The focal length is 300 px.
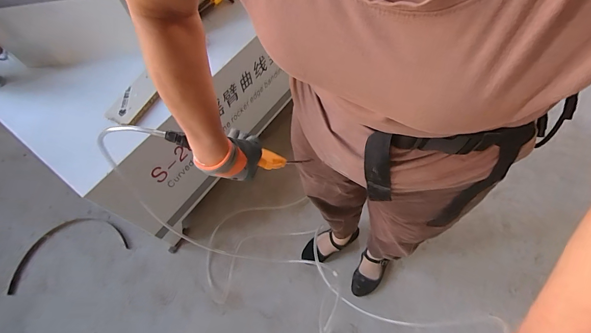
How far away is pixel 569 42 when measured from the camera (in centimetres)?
15.3

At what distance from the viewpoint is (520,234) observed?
4.099ft

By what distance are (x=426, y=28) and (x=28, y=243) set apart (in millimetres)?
1663

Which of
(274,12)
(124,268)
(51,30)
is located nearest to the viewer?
(274,12)

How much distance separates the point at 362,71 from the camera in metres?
0.225

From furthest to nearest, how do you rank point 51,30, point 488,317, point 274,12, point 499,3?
point 488,317
point 51,30
point 274,12
point 499,3

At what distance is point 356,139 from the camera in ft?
1.224

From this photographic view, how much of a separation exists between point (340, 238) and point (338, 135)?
2.749 feet

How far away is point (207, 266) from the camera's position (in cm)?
122.2

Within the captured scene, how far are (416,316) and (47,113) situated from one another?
56.18 inches

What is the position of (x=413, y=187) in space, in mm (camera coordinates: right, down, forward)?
(157, 28, 402)

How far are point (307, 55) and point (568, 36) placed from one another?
0.513 ft

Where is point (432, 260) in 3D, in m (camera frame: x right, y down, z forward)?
(0.548, 0.375, 1.218)

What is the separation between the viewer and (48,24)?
940mm

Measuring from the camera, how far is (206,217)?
128.3 centimetres

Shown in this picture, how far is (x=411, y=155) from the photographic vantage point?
0.360 metres

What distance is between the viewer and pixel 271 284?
3.940 ft

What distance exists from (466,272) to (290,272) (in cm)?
69.2

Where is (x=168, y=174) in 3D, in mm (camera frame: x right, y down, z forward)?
(-419, 26, 988)

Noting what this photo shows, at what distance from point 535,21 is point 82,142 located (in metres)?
1.199

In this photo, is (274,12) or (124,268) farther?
(124,268)

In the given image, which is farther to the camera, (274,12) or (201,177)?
(201,177)

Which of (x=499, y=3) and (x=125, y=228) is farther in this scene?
(x=125, y=228)
